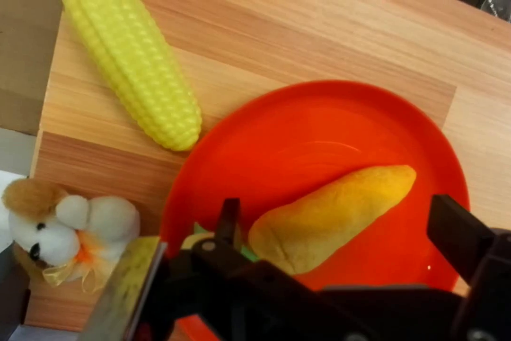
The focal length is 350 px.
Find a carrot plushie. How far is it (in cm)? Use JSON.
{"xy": [329, 219], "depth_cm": 19.1}
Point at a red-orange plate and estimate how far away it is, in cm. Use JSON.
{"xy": [306, 118], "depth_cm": 20.3}
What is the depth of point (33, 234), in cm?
16.0
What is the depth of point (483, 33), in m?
0.219
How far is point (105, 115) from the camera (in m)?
0.188
